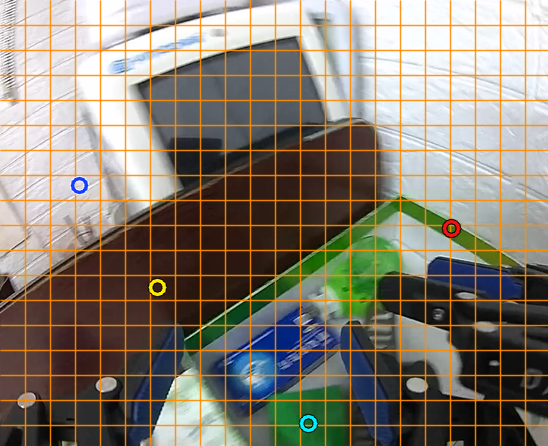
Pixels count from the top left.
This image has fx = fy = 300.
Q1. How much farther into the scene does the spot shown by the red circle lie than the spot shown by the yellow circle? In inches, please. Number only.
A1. 2.8

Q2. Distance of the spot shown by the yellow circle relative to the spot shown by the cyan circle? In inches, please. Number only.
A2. 5.8

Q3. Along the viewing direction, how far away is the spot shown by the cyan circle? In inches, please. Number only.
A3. 7.1

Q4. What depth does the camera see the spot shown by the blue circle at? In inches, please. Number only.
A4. 22.3

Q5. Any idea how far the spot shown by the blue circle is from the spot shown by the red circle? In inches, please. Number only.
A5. 27.5

